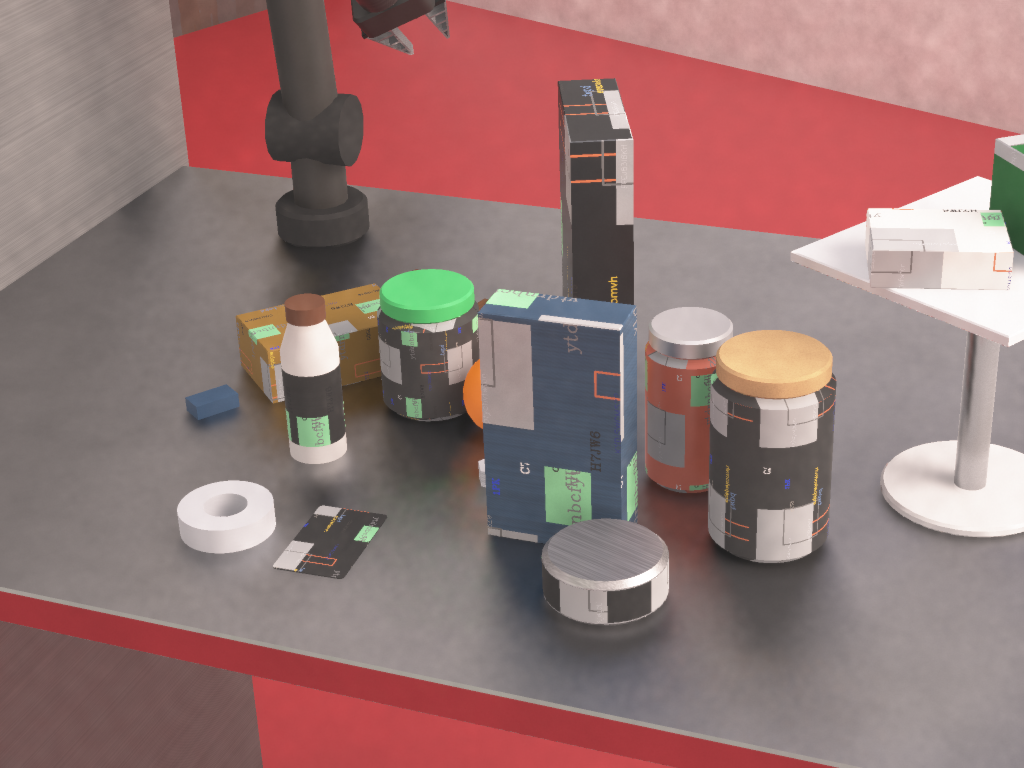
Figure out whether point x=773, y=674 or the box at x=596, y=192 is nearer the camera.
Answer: That's point x=773, y=674.
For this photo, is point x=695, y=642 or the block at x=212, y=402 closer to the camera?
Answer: Point x=695, y=642, by the look of it.
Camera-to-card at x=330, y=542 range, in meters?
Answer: It's about 1.31m away.
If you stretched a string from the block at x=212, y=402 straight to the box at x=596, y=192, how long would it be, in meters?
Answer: ~0.35m
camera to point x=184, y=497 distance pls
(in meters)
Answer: Around 1.34m.
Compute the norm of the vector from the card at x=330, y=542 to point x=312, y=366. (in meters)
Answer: About 0.14m, straight-line.
